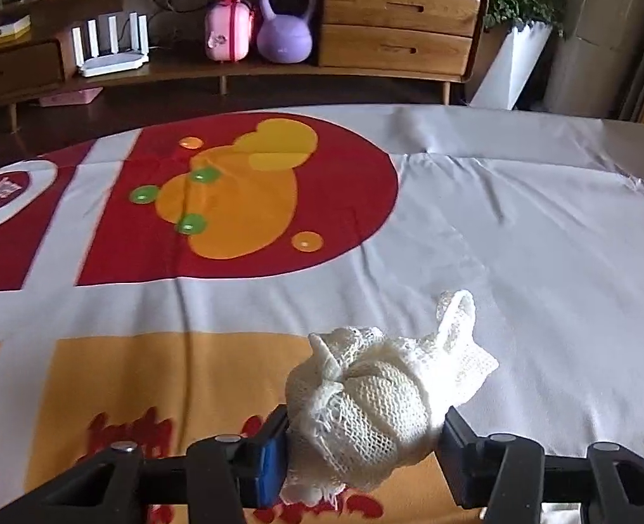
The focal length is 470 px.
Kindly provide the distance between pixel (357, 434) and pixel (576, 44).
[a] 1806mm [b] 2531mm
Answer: a
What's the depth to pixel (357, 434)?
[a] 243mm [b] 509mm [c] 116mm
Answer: c
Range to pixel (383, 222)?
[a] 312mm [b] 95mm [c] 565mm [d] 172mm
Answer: a
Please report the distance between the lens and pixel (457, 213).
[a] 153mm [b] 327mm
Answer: b
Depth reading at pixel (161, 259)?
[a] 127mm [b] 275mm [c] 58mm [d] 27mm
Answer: b
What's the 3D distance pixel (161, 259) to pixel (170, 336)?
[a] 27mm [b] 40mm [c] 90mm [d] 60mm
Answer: d
